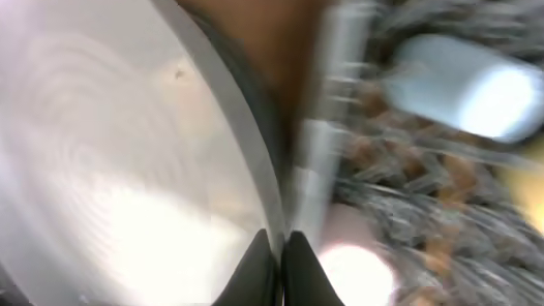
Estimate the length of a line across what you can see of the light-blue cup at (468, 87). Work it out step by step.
True span ≈ 6.8 cm
Endpoints: (455, 127), (483, 46)
Span in the image = sqrt((483 - 455)^2 + (127 - 46)^2) = 86 px
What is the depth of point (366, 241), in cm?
26.0
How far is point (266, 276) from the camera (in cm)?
6.8
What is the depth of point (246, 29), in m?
0.353
